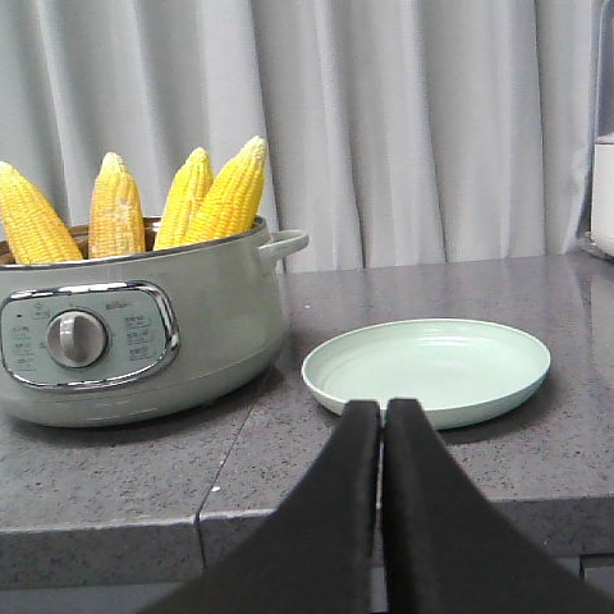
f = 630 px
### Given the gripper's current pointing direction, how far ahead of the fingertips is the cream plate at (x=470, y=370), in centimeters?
37.1

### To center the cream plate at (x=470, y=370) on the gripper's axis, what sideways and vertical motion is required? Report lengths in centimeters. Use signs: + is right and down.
7.6, 18.7

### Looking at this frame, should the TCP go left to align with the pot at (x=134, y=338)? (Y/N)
Y

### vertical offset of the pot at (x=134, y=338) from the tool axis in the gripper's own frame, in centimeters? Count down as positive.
12.4

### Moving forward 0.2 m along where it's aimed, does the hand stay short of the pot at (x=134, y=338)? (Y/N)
Y

